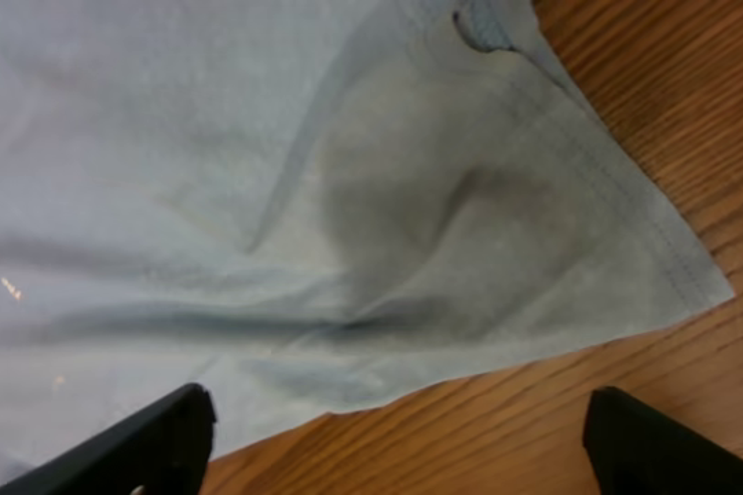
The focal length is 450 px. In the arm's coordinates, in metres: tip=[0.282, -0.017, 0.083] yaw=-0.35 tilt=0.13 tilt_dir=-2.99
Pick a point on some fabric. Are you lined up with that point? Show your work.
Fabric: at (315, 212)
Going straight down, the gripper lands at: (426, 224)
Gap right in the image ≈ -0.045 m
Gap up in the image ≈ 0.003 m
Image right, in the arm's axes = (cos(yaw), sin(yaw)) = (cos(-0.35), sin(-0.35)) = (0.939, -0.343)
Image up, in the arm's axes = (-sin(yaw), cos(yaw)) = (0.343, 0.939)
Move = gap right * image right + gap up * image up = -0.045 * (0.939, -0.343) + 0.003 * (0.343, 0.939) = (-0.041, 0.018) m
Target = tip + move = (0.282, -0.017) + (-0.041, 0.018) = (0.241, 0.001) m
Distance to move = sqrt((-0.041)^2 + 0.018^2) = 0.045 m
Lined up (within 0.02 m)? 0.045 >= 0.02, so no
